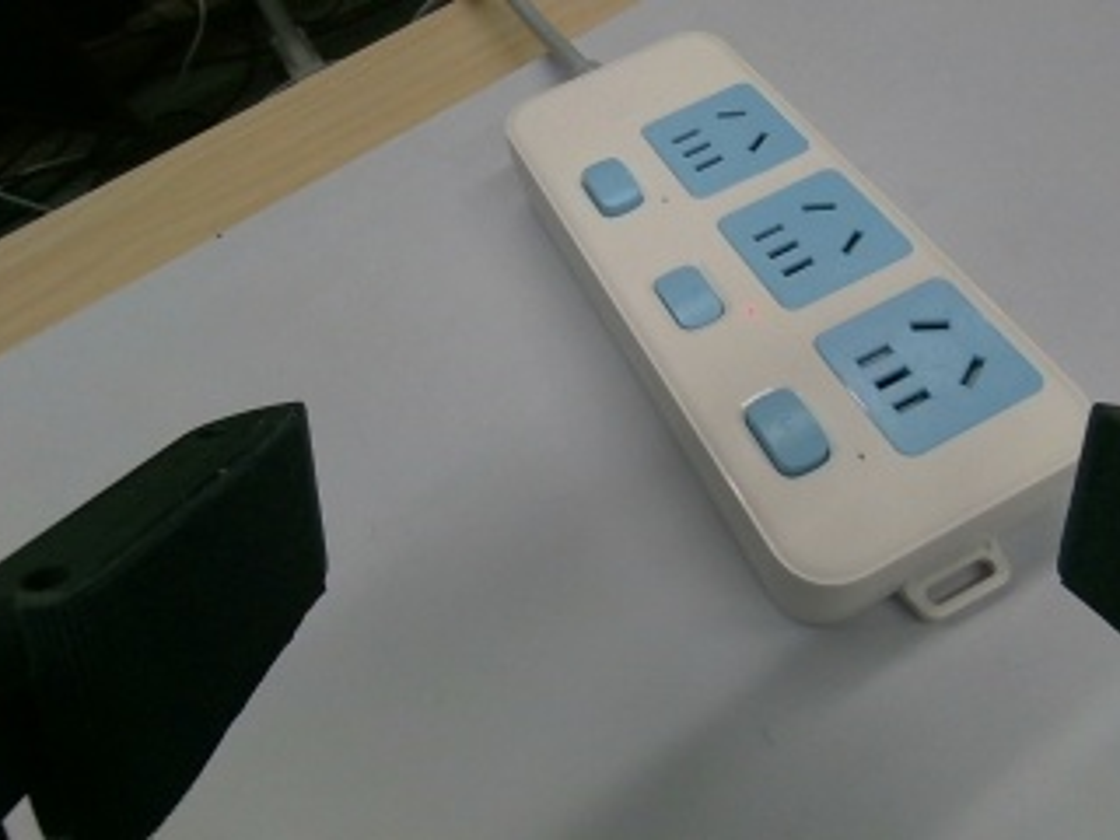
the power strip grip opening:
72 mm
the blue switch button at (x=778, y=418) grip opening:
11 mm
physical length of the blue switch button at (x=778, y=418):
18 mm
